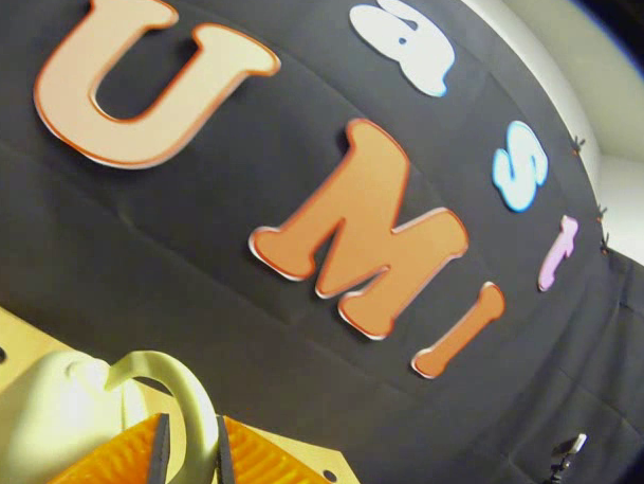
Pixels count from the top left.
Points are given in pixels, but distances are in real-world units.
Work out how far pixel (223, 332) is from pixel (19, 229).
It's about 42.0 cm.

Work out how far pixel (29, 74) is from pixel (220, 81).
It's about 29.1 cm.

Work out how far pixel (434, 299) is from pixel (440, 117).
It's about 41.6 cm.

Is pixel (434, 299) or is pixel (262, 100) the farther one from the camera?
My answer is pixel (434, 299).

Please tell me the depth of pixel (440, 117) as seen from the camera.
Somewhere near 58.8 cm.

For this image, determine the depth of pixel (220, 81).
Its depth is about 42.6 cm.

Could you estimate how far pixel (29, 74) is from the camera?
Close to 29.9 cm.

